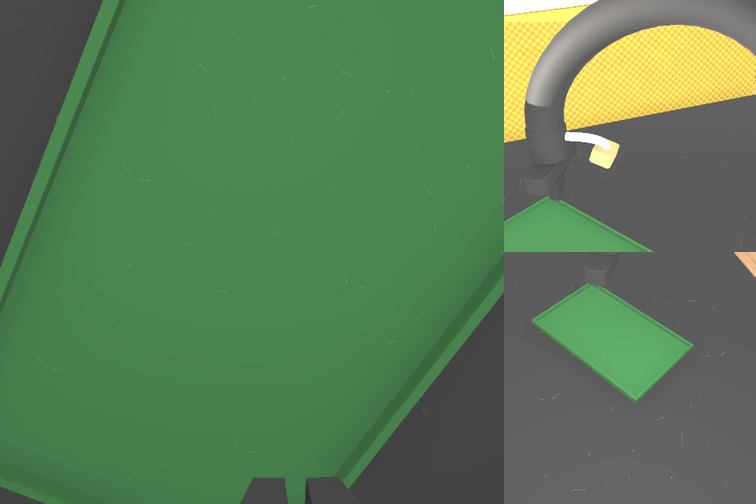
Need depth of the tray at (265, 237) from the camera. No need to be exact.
21 cm
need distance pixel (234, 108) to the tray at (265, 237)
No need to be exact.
5 cm
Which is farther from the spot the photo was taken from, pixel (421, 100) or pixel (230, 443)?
pixel (230, 443)
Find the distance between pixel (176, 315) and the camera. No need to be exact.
23 cm
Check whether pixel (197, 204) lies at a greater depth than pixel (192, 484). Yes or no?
no
